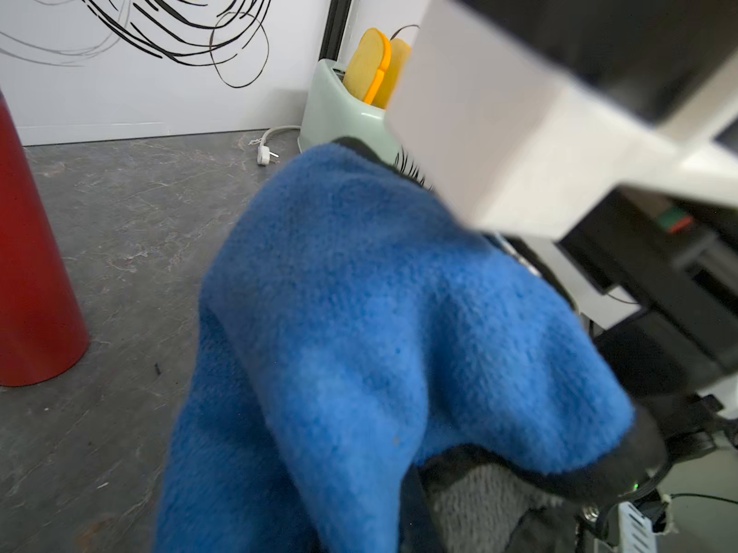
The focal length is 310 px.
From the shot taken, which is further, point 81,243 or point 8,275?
point 81,243

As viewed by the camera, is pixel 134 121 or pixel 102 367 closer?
pixel 102 367

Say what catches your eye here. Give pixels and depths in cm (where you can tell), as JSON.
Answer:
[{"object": "tabletop", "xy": [116, 225], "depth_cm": 36.8}, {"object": "blue cloth", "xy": [389, 311]}]

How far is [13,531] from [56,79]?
492 millimetres

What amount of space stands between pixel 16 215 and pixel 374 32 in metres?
0.495

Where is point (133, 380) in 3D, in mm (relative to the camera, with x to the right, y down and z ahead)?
(-201, 83, 266)

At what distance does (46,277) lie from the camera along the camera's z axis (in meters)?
0.204

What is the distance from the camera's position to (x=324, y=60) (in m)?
0.557

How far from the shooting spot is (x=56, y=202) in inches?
14.13

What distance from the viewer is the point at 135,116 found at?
511mm

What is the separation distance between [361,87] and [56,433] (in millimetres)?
519

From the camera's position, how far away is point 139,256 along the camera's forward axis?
350 mm

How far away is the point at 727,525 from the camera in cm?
34.7

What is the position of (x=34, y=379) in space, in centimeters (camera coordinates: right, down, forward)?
(-25.1, 7.3, 23.5)

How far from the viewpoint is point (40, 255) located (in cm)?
19.6

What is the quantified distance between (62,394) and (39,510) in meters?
0.075

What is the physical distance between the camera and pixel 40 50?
15.43 inches

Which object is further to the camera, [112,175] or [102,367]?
[112,175]
